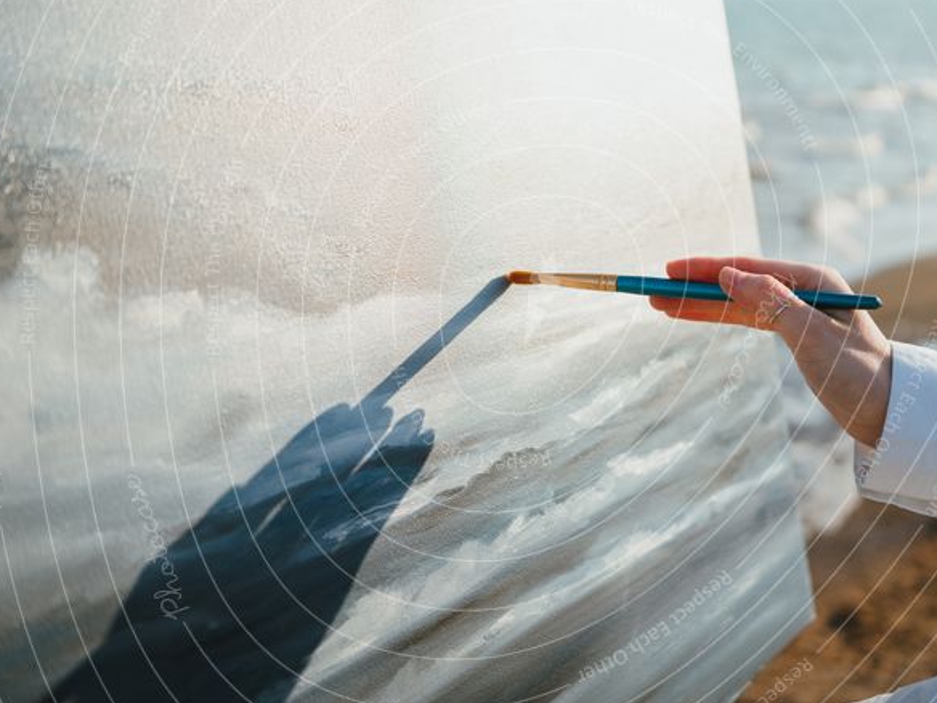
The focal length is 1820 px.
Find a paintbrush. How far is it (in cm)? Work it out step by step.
Position in the image: (685, 288)
Edge pixels: (509, 275), (881, 304)
Span in pixels = sqrt((881 - 509)^2 + (304 - 275)^2) = 373 px
True span ≈ 21.1 cm
Depth = focal length * true span / span in pixels = 1820 * 21.1 / 373 = 103.0 cm
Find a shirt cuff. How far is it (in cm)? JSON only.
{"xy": [918, 430], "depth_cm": 100.0}
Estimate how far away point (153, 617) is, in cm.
88.7
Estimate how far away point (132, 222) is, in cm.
88.1
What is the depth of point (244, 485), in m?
0.923
